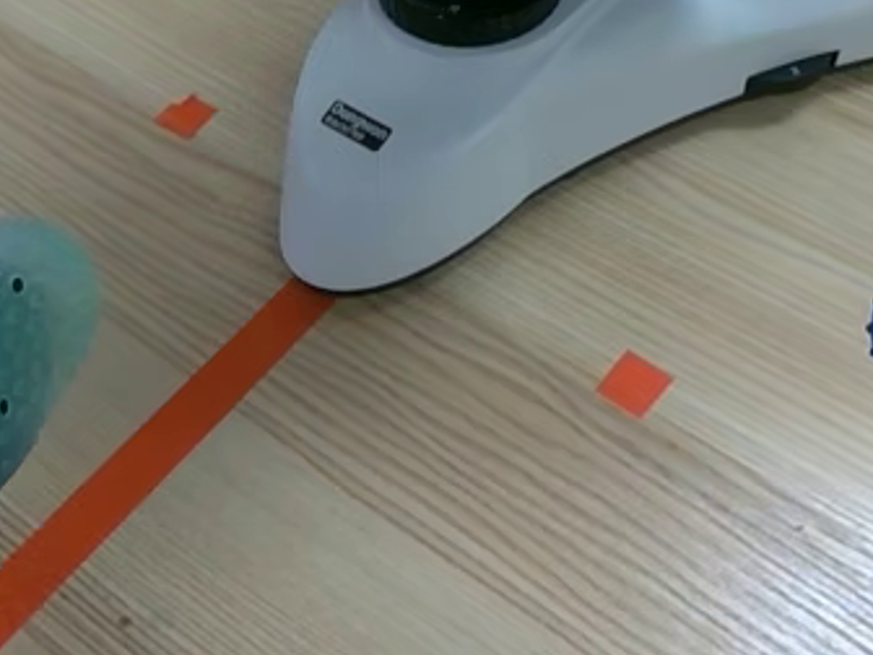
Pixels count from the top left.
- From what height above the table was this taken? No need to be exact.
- 12 inches.
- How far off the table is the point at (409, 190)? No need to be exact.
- 2 inches.
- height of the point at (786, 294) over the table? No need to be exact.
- 0 inches.
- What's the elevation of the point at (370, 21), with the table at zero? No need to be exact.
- 3 inches.
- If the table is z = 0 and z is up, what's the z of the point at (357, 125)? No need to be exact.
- 2 inches.
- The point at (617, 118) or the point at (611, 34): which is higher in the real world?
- The point at (611, 34).
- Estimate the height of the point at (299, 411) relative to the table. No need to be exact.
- 0 inches.
